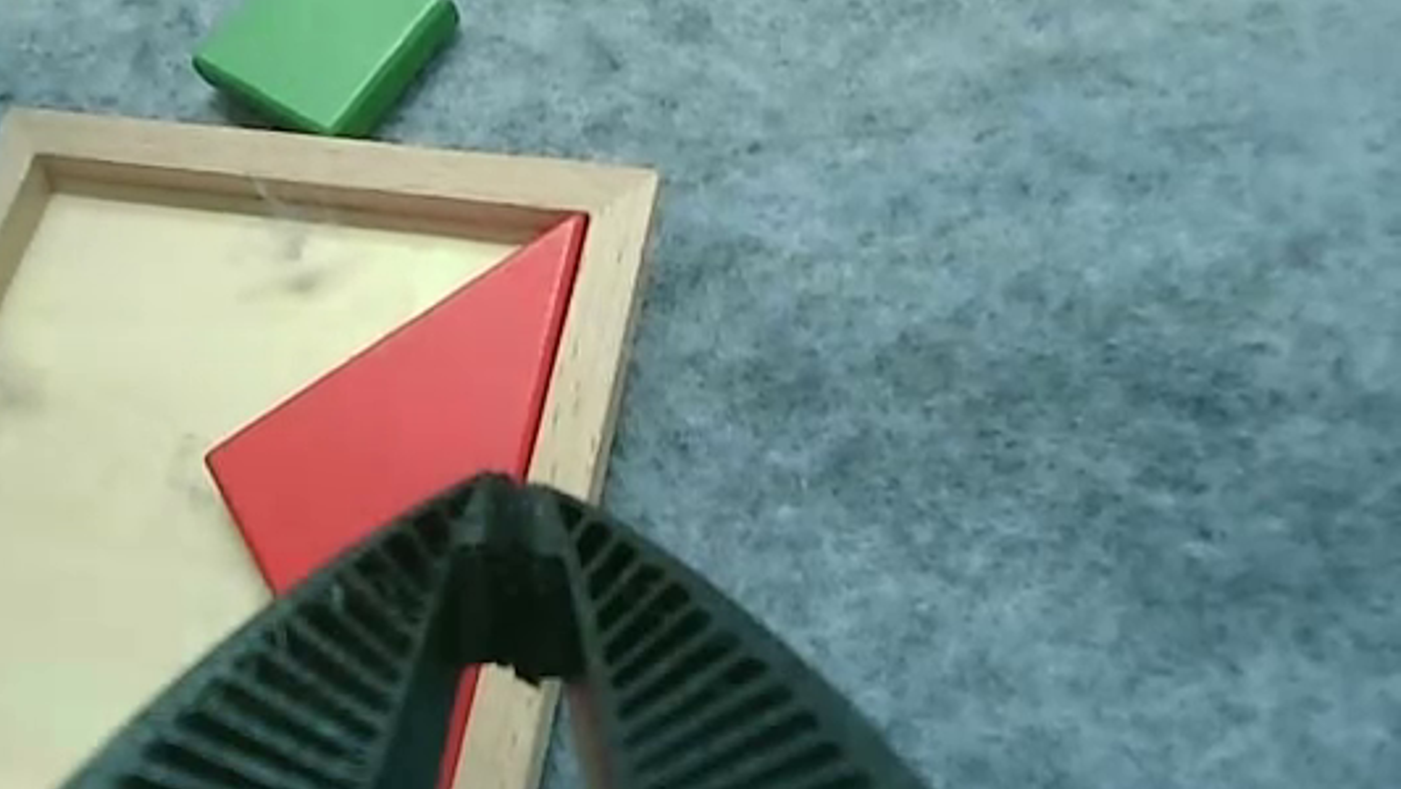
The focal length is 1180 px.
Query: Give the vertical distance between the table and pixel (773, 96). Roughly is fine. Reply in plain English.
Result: It's 0 millimetres up.
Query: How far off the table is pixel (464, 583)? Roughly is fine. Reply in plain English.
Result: It's 59 millimetres up.
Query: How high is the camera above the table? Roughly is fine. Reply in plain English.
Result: It's 165 millimetres up.
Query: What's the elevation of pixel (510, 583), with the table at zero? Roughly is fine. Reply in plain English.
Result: Its height is 56 millimetres.
